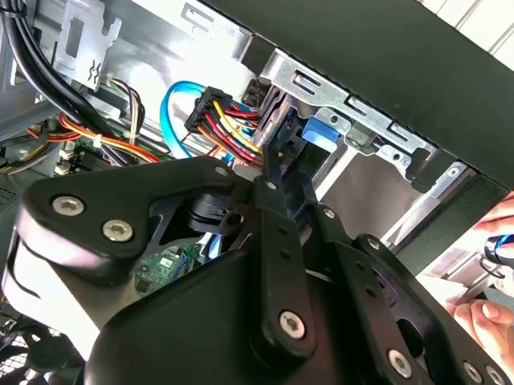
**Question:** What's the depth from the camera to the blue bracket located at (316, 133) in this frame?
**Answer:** 14.2cm

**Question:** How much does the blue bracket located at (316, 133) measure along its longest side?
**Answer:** 1.6cm

